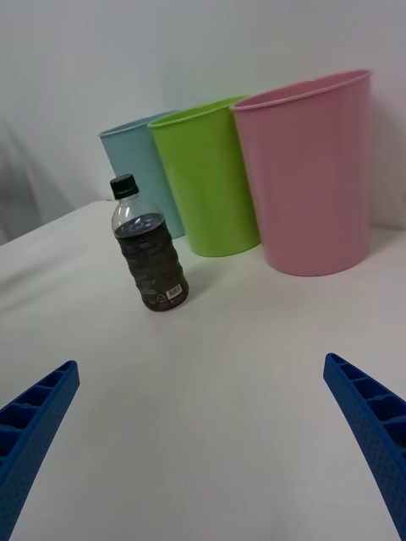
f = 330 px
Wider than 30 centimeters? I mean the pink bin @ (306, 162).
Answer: no
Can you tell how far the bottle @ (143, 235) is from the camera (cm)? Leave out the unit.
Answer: 40.3
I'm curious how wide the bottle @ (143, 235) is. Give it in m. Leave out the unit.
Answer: 0.064
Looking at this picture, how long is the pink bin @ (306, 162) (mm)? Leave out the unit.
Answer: 261
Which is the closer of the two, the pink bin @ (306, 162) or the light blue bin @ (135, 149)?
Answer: pink bin
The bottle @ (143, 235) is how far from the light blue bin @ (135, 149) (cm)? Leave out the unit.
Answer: 24.4
